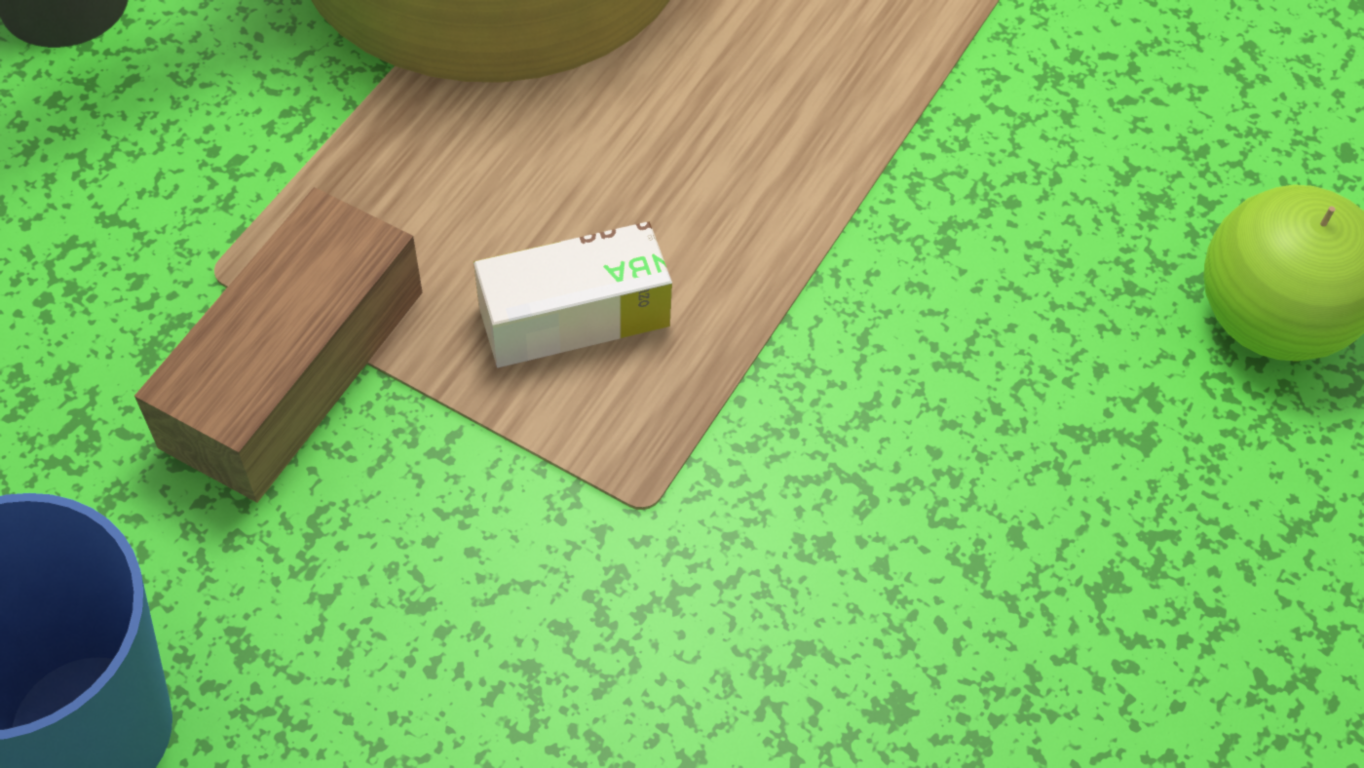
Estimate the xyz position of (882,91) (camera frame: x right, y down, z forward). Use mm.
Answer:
(93, -136, 818)

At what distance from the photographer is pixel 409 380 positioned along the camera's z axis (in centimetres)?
72.7

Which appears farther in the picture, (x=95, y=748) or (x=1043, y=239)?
(x=1043, y=239)

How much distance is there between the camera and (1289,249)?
0.700 metres

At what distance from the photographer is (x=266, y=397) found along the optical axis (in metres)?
0.673

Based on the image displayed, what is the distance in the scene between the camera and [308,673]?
0.661 m

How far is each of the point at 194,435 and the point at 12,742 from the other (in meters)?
0.160

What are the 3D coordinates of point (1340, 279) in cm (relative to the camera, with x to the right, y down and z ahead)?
(26.0, -4.1, 69.6)

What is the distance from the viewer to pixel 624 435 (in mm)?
716

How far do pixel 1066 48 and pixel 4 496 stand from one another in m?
0.521

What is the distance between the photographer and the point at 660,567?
688mm

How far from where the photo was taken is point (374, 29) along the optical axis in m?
0.801

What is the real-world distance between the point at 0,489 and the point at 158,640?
9.6 centimetres

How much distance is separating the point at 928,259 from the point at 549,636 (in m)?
0.240

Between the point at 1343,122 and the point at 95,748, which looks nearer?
the point at 95,748

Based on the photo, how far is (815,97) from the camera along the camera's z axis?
2.671 feet
